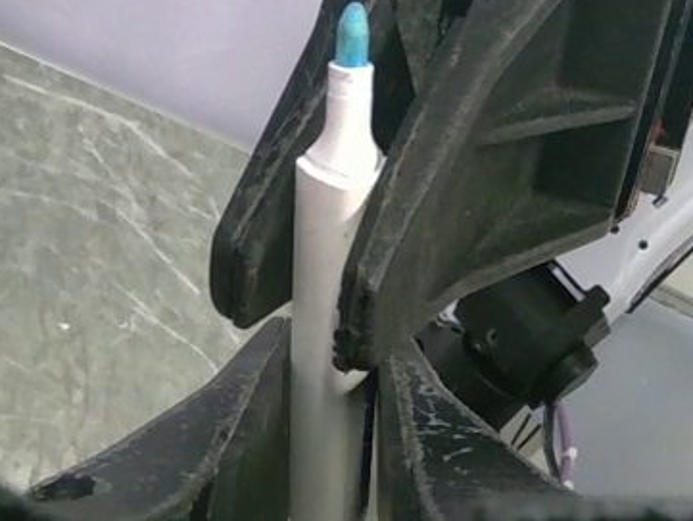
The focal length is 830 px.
When the surface at <377, 362> and the surface at <444, 485> are compared by camera distance, the farther is the surface at <377, 362>.
Relative to the surface at <430, 498>, the surface at <352, 252> is further back by 3.4cm.
In this image, the depth of the surface at <286, 220> is roughly 11.2cm.
Out of the surface at <402, 279> and the surface at <210, 471>, the one further from the camera is the surface at <402, 279>.
A straight line from the surface at <286, 220> to the surface at <210, 471> would be 4.1cm long.
